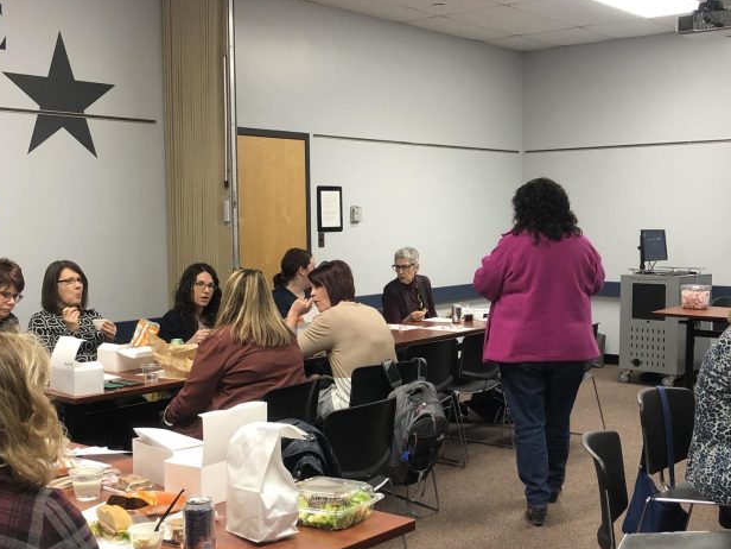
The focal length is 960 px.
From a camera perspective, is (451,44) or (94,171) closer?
(94,171)

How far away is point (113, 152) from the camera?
6172 mm

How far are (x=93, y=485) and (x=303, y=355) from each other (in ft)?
6.39

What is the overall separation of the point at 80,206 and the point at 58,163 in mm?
297

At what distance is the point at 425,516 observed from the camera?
4752 millimetres

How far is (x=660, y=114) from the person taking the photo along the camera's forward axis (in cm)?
901

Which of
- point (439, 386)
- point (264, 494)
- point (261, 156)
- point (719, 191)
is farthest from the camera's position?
point (719, 191)

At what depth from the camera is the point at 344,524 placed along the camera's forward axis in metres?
2.34

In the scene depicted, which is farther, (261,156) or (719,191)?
(719,191)

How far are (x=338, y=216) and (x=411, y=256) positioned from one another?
3.30ft

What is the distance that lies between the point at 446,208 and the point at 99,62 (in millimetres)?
3833

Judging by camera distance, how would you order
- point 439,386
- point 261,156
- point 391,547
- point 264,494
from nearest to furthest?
point 264,494 → point 391,547 → point 439,386 → point 261,156

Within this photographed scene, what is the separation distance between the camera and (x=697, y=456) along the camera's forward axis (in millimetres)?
3279

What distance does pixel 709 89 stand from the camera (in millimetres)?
8688

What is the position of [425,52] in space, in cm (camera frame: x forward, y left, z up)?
(861, -53, 197)

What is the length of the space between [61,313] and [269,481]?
3.13 meters

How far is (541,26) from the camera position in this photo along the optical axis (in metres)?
8.57

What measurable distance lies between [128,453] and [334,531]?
3.50 ft

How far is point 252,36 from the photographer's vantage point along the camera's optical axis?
691 centimetres

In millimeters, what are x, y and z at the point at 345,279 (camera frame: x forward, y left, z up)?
(4784, 98, -28)

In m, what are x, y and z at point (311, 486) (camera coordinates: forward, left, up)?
(2.49, 0.14, -0.56)

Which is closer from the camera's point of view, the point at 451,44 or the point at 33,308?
the point at 33,308

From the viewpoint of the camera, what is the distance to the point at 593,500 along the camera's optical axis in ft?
16.3
